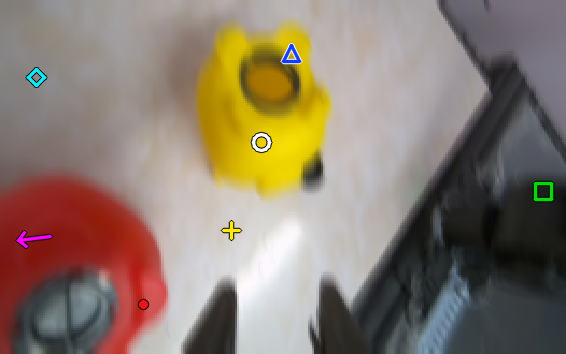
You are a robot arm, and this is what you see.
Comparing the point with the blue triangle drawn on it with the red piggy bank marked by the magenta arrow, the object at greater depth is the point with the blue triangle drawn on it.
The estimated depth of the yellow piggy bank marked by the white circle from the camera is nineteen centimetres.
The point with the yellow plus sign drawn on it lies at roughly twenty-eight centimetres from the camera.
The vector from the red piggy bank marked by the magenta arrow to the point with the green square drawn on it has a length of thirty-nine centimetres.
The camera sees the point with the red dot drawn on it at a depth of sixteen centimetres.
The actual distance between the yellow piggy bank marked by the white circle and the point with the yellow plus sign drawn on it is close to twelve centimetres.
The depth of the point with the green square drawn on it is twenty-seven centimetres.
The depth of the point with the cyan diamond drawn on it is twenty-one centimetres.
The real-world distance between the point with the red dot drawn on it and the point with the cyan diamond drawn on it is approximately nineteen centimetres.
